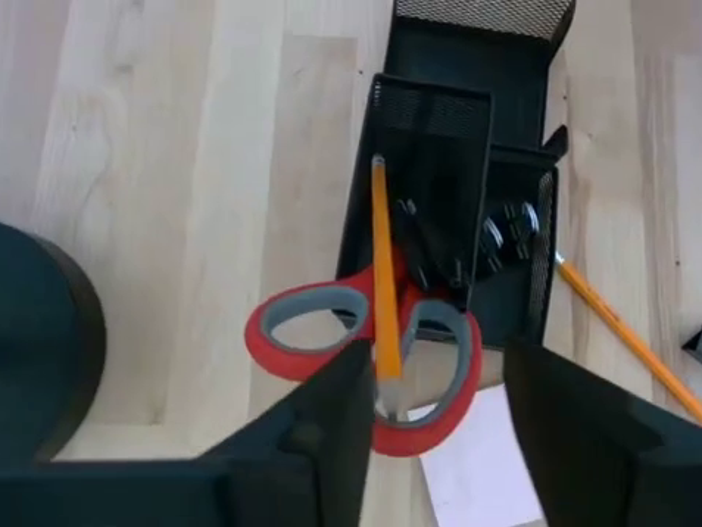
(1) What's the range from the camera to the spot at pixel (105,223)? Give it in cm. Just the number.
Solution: 29.6
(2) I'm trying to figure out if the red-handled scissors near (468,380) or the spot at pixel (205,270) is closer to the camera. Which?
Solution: red-handled scissors near (468,380)
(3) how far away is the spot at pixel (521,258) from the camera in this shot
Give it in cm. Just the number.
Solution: 27.2
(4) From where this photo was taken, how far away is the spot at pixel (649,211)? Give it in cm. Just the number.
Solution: 28.3
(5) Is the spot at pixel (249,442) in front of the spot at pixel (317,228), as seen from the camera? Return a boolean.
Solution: true
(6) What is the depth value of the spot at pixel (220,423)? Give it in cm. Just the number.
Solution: 27.1
